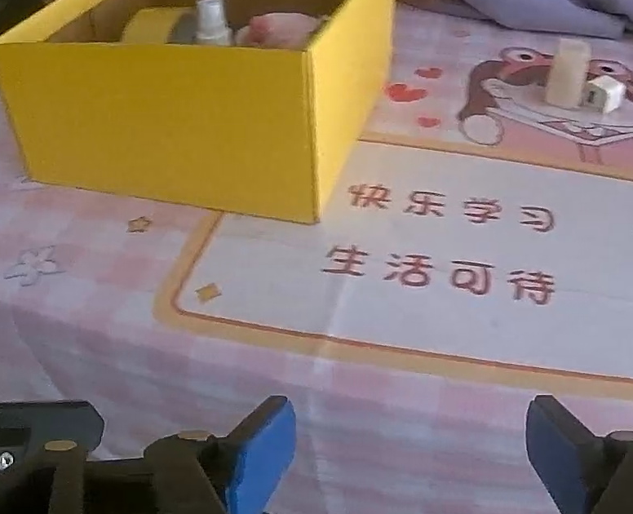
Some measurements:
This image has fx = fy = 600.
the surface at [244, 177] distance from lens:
37.2 centimeters
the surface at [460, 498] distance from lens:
31.8 centimeters
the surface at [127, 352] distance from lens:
33.0 centimeters
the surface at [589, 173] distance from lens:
42.0 centimeters
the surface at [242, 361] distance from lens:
31.0 centimeters
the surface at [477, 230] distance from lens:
37.4 centimeters
